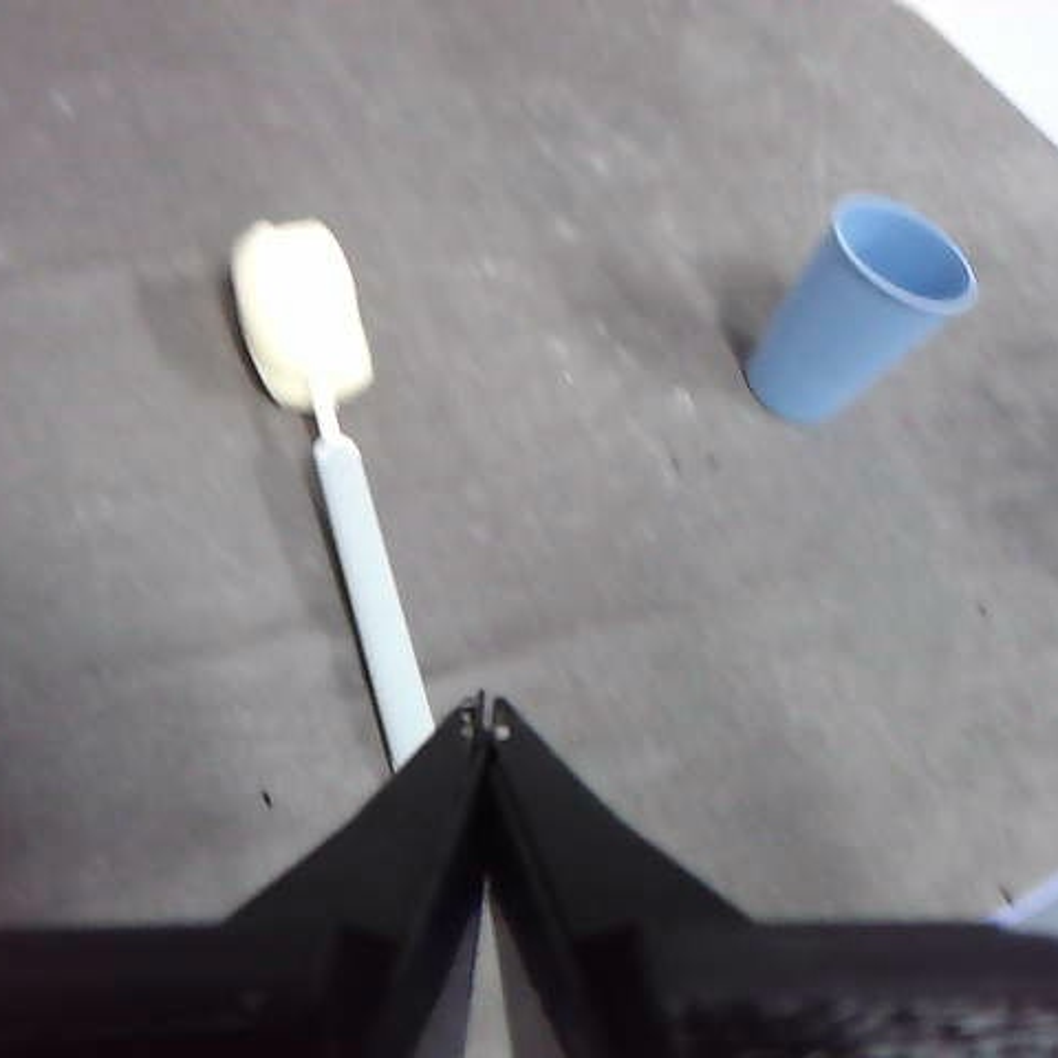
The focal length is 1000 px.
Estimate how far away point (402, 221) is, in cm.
57.4
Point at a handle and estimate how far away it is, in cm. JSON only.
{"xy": [382, 627], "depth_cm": 39.7}
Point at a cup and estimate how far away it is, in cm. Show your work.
Pixel: (915, 281)
Endpoints: (793, 282), (910, 349)
Size in pixels = sqrt((910 - 793)^2 + (349 - 282)^2) = 135 px
Actual size: about 6.9 cm
Depth = focal length * actual size / size in pixels = 1000 * 6.9 / 135 = 51.1 cm
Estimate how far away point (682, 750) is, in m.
0.427
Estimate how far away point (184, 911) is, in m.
0.327
